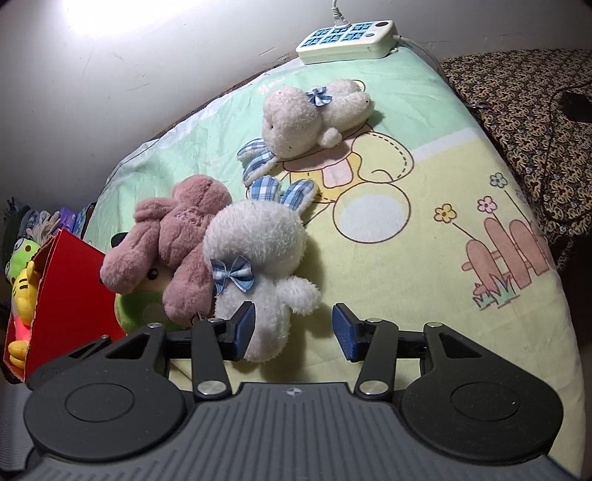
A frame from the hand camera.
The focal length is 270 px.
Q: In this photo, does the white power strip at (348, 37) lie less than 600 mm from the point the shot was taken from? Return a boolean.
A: True
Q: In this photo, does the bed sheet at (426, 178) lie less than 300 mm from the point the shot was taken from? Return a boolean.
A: True
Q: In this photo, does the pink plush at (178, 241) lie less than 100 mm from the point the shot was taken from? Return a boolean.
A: False
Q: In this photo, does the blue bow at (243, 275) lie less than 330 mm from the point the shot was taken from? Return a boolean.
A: True
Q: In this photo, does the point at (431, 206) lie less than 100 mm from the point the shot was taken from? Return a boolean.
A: False
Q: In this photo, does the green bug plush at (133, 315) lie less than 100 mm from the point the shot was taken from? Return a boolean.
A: False
